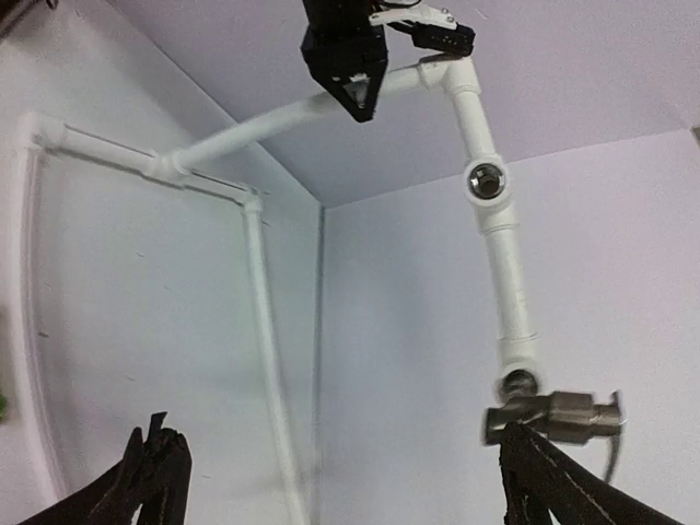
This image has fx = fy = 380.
depth from camera for the point at 287,161
Report lengths in centimetres.

77.2

Quick check: how far is the point at 268,82 from the point at 287,161? Report lengths in centimetres.

21.8

The point at 412,299 and the point at 268,82: which is further from the camera?

point at 412,299

Is the point at 446,37 less than 60 centimetres out from the lens?

Yes

Give the 3D distance separating the point at 405,190 and the point at 346,283. Report lengths in centimetres.

25.3

